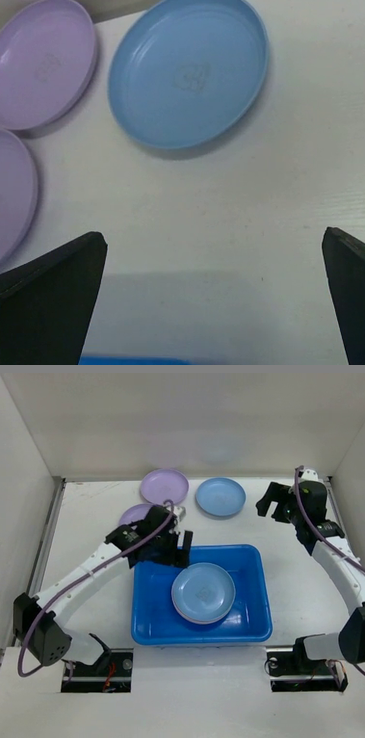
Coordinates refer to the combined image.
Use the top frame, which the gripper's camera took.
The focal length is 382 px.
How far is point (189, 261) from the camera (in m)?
0.394
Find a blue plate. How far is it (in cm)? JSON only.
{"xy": [188, 66], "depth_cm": 44.7}
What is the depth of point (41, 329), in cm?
9.9
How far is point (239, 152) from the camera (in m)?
0.404
